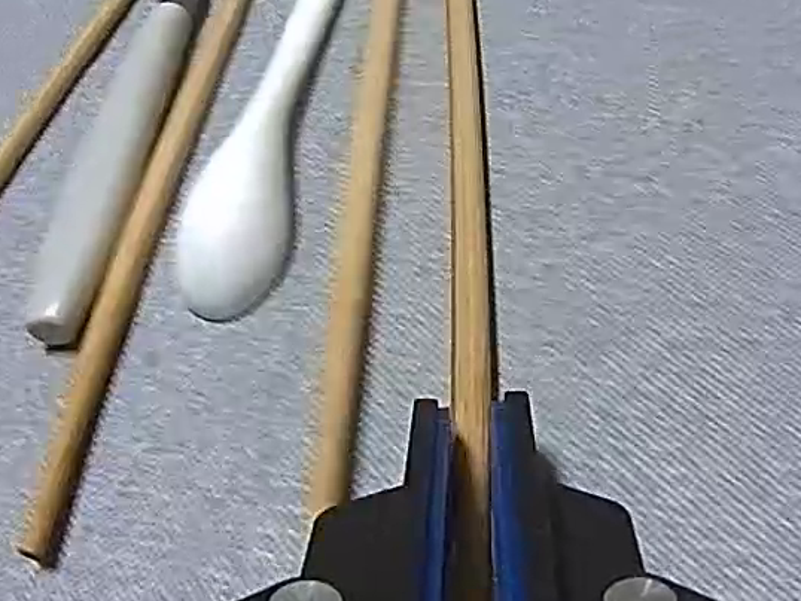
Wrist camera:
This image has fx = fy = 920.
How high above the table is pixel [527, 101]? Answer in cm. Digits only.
0.0
